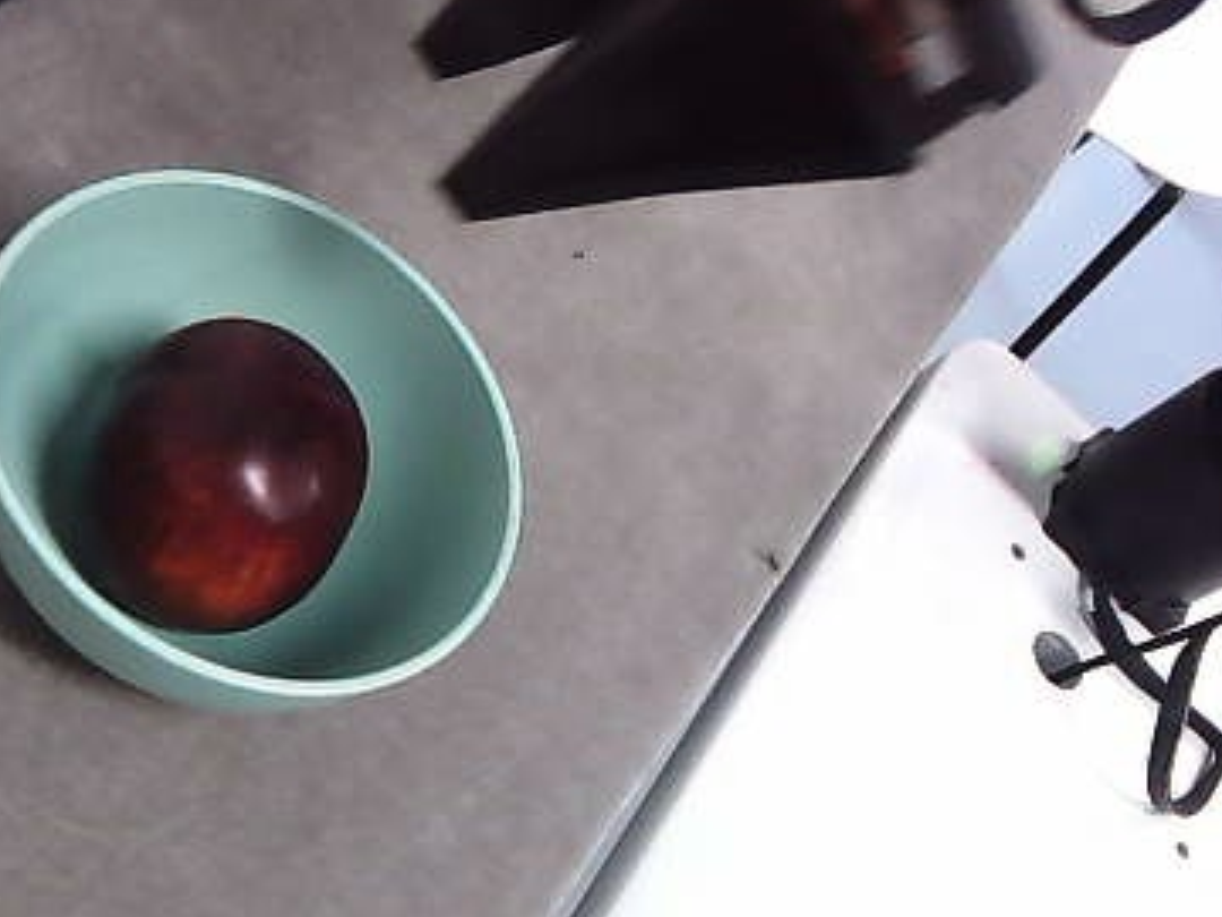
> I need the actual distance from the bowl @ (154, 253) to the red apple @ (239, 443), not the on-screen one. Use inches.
2.4 inches
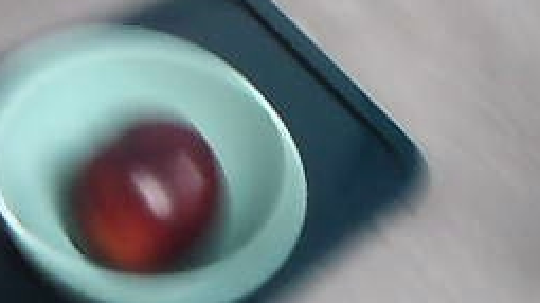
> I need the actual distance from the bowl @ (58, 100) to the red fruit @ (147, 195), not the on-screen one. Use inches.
2.8 inches
